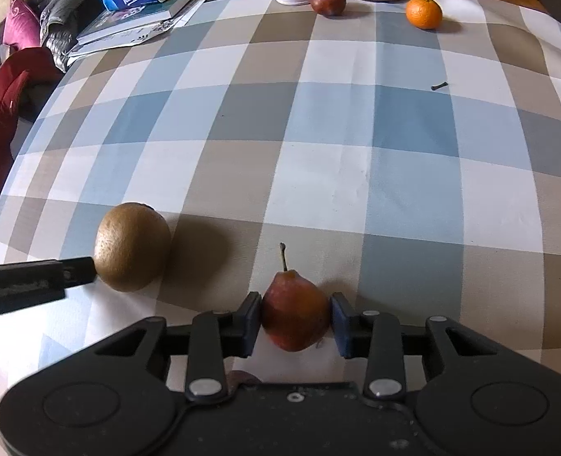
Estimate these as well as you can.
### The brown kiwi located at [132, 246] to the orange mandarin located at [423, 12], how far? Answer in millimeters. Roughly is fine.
319 mm.

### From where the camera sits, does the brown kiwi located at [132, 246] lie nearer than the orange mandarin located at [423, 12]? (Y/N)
Y.

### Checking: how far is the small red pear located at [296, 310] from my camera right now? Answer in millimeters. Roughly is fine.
128 mm.

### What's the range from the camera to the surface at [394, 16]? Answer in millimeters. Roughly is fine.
254 mm.

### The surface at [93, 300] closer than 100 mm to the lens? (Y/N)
N.

